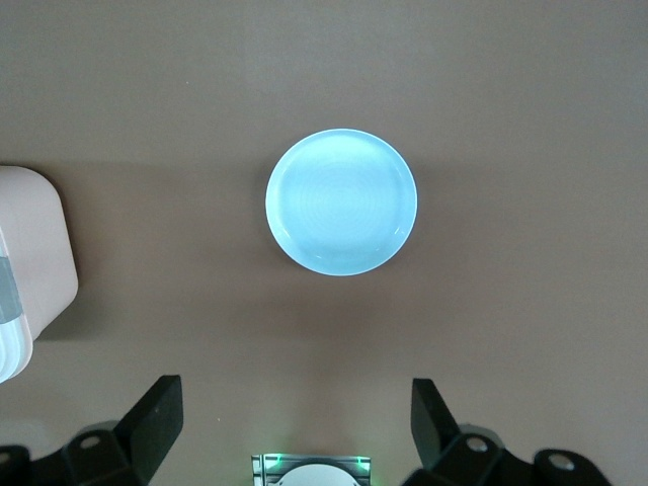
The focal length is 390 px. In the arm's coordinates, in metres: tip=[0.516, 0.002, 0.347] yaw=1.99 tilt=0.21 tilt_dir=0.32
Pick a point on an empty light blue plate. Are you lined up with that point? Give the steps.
Empty light blue plate: at (341, 200)
Spot straight below the gripper: (320, 203)
Gap right in the image: about 0.027 m
Gap up in the image: about 0.003 m
Image right, in the arm's axes = (cos(yaw), sin(yaw)) = (cos(1.99), sin(1.99)) = (-0.407, 0.913)
Image up, in the arm's axes = (-sin(yaw), cos(yaw)) = (-0.913, -0.407)
Move = gap right * image right + gap up * image up = 0.027 * (-0.407, 0.913) + 0.003 * (-0.913, -0.407) = (-0.014, 0.023) m
New position = tip + move = (0.516, 0.002) + (-0.014, 0.023) = (0.502, 0.025) m
Length of the move = sqrt((-0.014)^2 + 0.023^2) = 0.027 m
Lined up (within 0.02 m)? 0.027 >= 0.02, so no
